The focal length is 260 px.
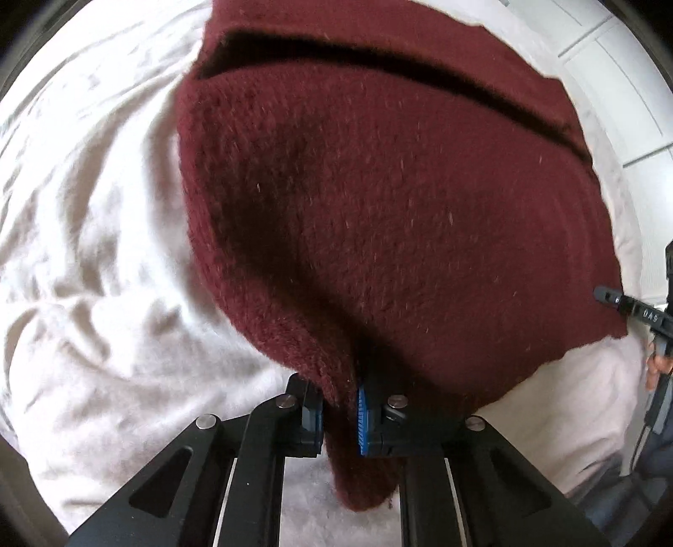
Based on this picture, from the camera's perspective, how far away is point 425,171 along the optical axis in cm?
10.2

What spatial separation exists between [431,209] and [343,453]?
0.111 meters

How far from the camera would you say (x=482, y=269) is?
0.110 metres

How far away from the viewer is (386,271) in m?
0.107

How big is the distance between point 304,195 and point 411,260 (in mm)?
53

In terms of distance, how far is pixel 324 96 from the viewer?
9.6cm

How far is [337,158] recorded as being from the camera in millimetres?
101

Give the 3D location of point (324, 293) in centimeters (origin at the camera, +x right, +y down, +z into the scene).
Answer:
(-0.6, 0.5, 11.0)

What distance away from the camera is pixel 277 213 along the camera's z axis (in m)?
0.104

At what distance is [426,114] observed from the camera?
0.100 meters

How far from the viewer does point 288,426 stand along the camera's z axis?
73mm

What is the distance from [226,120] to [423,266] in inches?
4.29

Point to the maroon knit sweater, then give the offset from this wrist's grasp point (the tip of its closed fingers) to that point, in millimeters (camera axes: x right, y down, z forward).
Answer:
[379, 211], offset (17, -64, -27)

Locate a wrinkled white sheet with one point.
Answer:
(93, 261)

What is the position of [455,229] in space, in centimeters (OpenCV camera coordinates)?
(5.2, -2.3, 10.6)

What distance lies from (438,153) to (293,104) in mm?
69
